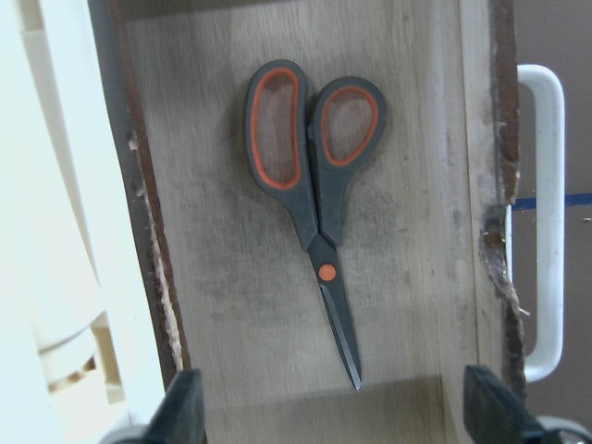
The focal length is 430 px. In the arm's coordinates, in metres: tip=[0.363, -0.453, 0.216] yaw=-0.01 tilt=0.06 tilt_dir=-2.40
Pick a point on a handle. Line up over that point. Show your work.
Handle: at (537, 78)
Spot straight below the gripper: (325, 296)
Offset right in the picture ~ 0.101 m
Offset up in the picture ~ 0.117 m
Picture right, in the arm's axes = (cos(yaw), sin(yaw)) = (cos(-0.01), sin(-0.01)) = (1.000, -0.010)
Picture up, in the arm's axes = (-sin(yaw), cos(yaw)) = (0.010, 1.000)
Move = offset right * picture right + offset up * picture up = 0.101 * (1.000, -0.010) + 0.117 * (0.010, 1.000) = (0.102, 0.116) m
Goal = tip + move = (0.363, -0.453) + (0.102, 0.116) = (0.465, -0.337) m
Distance to move = sqrt(0.102**2 + 0.116**2) = 0.154 m
Lined up to begin with (within 0.02 m)? 0.154 >= 0.02, so no
